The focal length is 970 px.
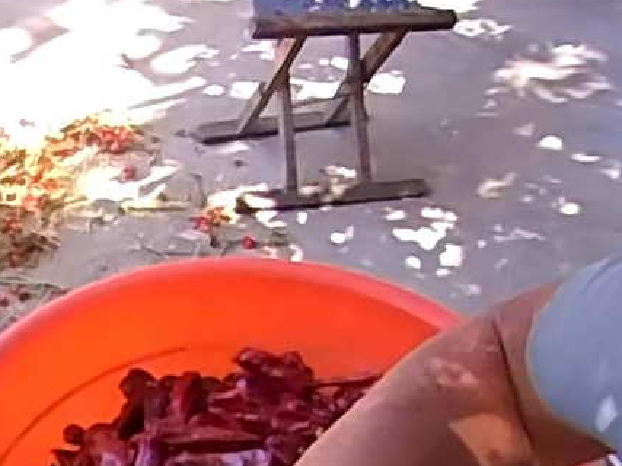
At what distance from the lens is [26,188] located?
1.53m

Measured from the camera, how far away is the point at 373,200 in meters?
1.54

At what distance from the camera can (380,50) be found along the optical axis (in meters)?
1.46

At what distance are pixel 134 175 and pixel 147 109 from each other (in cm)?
23.4

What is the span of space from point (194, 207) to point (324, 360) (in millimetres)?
515

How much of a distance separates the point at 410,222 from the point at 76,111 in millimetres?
651

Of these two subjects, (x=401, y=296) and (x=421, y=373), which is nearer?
(x=421, y=373)

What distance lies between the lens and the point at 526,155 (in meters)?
1.67

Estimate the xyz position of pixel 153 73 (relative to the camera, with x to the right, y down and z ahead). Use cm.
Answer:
(-31.1, -31.5, 189.7)

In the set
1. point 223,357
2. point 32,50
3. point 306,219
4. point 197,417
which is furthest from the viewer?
point 32,50

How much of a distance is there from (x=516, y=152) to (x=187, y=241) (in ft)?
1.95

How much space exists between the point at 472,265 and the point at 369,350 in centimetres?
39.5

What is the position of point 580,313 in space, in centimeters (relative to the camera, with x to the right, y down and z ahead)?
(10.4, 3.1, 38.4)

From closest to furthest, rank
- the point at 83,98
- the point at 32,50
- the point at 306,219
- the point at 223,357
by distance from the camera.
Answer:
1. the point at 223,357
2. the point at 306,219
3. the point at 83,98
4. the point at 32,50

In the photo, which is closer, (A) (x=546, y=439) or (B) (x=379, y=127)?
(A) (x=546, y=439)

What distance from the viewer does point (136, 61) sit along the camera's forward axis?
6.362 feet

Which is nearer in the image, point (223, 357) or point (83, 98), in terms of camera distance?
point (223, 357)

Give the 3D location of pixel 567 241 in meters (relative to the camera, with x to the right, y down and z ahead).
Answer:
(0.379, 0.011, 1.473)

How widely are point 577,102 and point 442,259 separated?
0.54m

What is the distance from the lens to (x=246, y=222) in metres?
1.50

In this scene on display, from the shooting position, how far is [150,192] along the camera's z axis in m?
1.57

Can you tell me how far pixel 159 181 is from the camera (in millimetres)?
1590

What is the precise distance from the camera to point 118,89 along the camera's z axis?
1828mm
